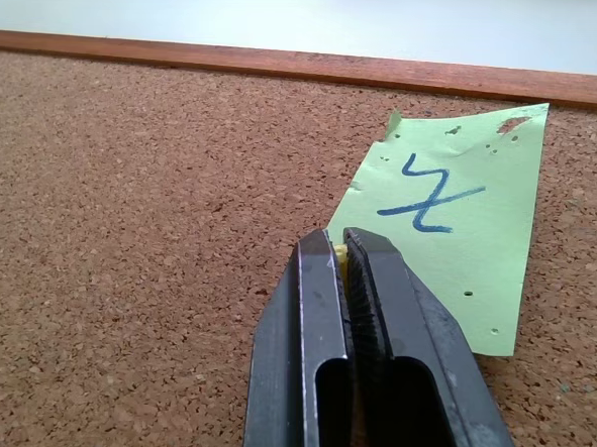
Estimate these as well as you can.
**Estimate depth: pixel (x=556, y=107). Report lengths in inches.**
roughly 5.5 inches

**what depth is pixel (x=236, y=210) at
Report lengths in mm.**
roughly 126 millimetres

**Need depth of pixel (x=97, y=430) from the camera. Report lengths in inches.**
roughly 3.4 inches

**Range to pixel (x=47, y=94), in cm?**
roughly 19.0 centimetres

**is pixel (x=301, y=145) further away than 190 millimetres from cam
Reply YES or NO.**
NO

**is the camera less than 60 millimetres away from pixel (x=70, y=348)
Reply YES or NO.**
NO

